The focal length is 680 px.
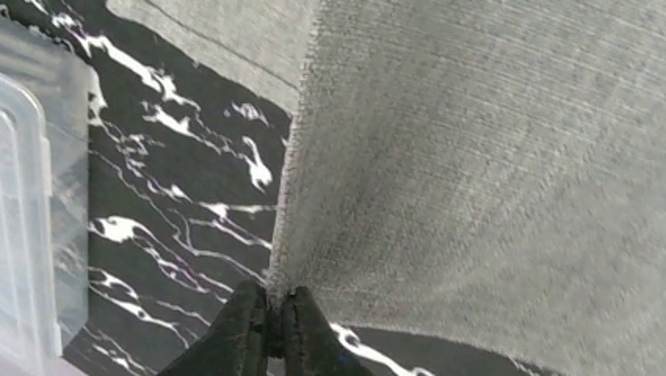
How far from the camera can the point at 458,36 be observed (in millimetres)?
166

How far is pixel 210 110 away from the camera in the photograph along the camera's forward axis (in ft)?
0.81

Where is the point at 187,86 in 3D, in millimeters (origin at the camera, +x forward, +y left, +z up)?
(243, 53, 36)

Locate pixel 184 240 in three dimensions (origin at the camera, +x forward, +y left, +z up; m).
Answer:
(0.301, 0.067, -0.024)

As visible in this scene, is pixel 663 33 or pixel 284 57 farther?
pixel 284 57

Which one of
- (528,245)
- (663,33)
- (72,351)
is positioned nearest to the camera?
(663,33)

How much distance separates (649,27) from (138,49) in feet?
0.54

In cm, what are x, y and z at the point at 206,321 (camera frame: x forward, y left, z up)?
(33.6, 6.4, -6.7)

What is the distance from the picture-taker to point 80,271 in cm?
34.0

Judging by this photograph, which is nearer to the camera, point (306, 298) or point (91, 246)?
point (306, 298)

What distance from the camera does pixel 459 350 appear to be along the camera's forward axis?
267mm

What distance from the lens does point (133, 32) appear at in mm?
238

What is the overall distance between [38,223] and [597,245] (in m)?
0.21

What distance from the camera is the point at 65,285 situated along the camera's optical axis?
32.3 centimetres

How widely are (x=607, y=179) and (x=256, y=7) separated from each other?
0.11 meters

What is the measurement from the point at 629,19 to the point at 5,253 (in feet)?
0.85

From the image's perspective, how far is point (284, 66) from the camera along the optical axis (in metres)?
0.22

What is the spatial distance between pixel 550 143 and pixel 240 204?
0.428 ft

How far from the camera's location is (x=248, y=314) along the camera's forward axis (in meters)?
0.12

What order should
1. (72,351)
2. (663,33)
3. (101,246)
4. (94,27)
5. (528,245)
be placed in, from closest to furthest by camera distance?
1. (663,33)
2. (528,245)
3. (94,27)
4. (101,246)
5. (72,351)

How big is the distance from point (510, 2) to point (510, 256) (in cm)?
7.5

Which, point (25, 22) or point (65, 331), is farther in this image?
point (65, 331)

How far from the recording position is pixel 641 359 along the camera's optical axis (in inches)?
8.68
